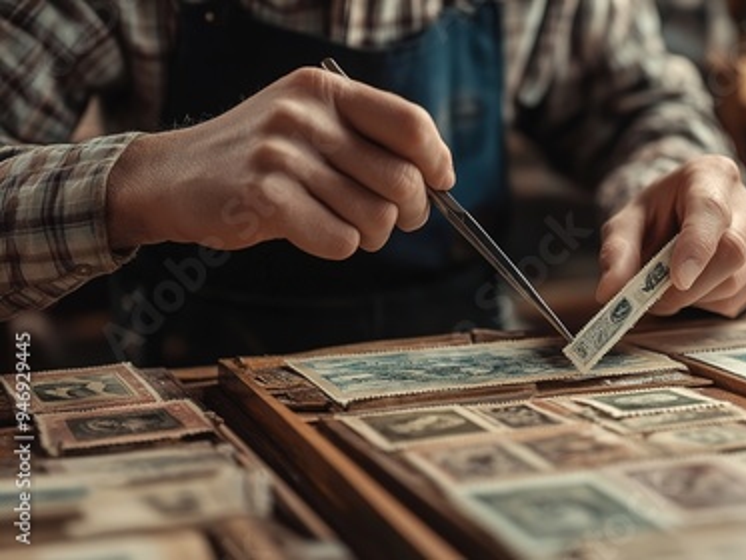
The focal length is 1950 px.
depth to the white stamp held in tweezers at (x=621, y=313): 73.3 centimetres
the metal tool on table camera range: 72.1 centimetres
the surface at (x=407, y=33) camera depth: 93.4 centimetres
Distance (the white stamp held in tweezers at (x=621, y=313), the surface at (x=619, y=417)): 8.5 centimetres
measured distance the metal tool on table at (x=483, y=241) to the surface at (x=721, y=275): 10.3 centimetres
Euclidean distance the surface at (x=407, y=33) to the surface at (x=75, y=453): 37.1 centimetres
camera-nearest of the surface at (x=619, y=417) and the surface at (x=721, y=275): the surface at (x=619, y=417)
